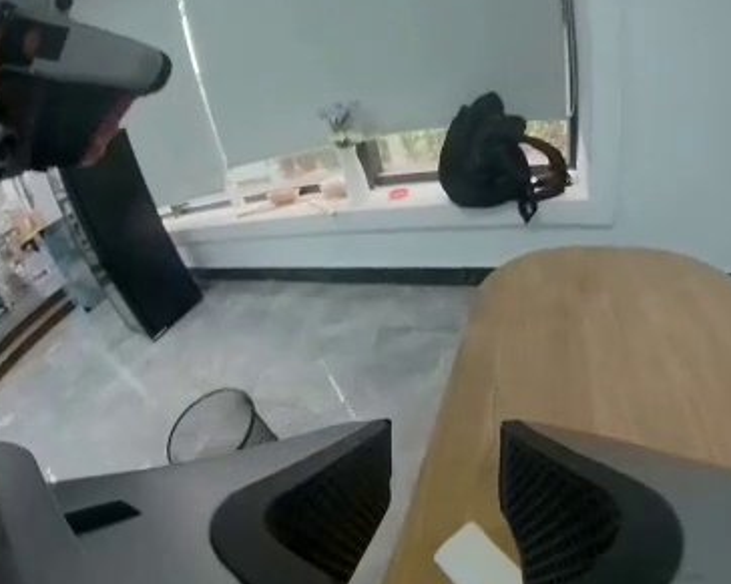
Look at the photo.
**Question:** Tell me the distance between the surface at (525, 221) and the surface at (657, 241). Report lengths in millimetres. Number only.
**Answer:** 521

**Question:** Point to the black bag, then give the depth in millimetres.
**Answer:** (499, 163), 824 mm

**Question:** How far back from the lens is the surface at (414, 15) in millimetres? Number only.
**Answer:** 880

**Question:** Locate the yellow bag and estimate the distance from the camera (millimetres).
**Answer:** not in view

